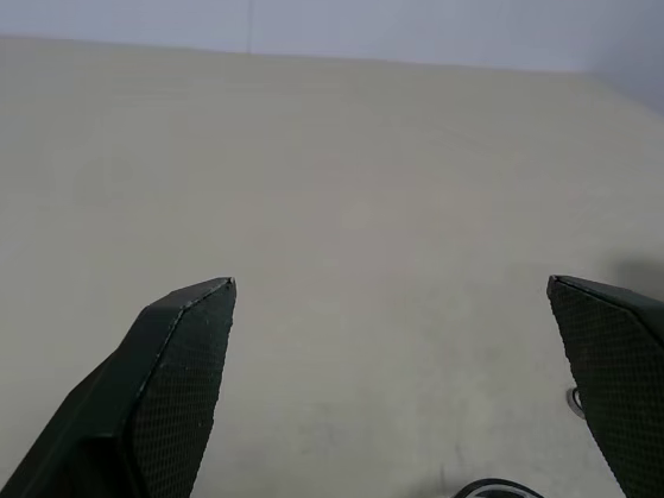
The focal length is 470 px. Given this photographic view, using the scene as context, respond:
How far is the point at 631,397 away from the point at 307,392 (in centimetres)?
13.2

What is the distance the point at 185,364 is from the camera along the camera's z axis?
0.07m

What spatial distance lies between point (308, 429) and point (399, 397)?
0.04 meters

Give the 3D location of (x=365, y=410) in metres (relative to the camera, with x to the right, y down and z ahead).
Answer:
(0.013, 0.065, 0.188)

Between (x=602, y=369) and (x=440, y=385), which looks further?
(x=440, y=385)

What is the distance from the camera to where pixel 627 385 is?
74 mm

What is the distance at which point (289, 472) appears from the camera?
6.16 inches

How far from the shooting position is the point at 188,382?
0.244 ft

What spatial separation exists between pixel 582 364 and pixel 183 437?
0.240 ft

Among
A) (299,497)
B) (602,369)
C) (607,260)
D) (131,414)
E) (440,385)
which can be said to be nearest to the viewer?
(131,414)

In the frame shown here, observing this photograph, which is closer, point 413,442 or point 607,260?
point 413,442

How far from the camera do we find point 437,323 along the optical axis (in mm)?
233

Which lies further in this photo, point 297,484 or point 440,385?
point 440,385

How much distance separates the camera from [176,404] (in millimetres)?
70

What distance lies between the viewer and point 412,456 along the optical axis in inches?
6.91

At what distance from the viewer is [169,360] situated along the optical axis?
68mm

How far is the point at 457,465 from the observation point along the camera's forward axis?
17.6 cm

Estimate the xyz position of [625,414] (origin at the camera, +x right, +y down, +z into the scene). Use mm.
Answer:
(48, 27, 74)

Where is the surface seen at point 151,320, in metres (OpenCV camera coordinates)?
(-0.028, 0.011, 0.074)

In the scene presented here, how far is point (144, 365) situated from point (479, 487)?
110mm

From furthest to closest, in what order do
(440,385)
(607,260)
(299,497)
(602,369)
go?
(607,260) → (440,385) → (299,497) → (602,369)

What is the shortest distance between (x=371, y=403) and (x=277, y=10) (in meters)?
0.51

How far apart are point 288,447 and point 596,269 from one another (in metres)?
0.22
